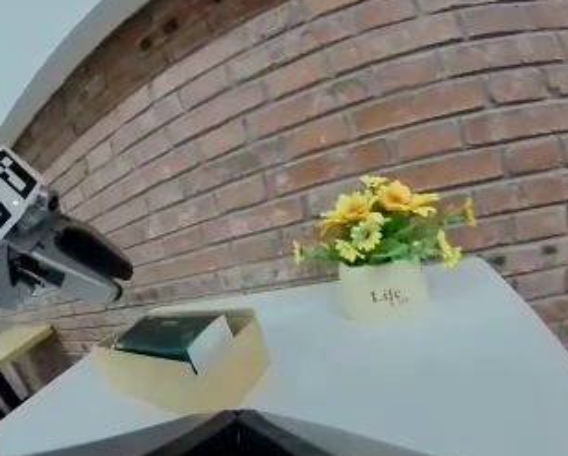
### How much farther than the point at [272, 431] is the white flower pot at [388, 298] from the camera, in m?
0.277

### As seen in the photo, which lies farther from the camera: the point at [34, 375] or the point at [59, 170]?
point at [34, 375]

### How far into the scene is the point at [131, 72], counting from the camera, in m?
0.584

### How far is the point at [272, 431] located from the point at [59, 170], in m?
0.975

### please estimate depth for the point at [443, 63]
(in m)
0.432

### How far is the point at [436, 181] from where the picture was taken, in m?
0.474

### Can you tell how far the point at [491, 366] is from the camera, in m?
0.224

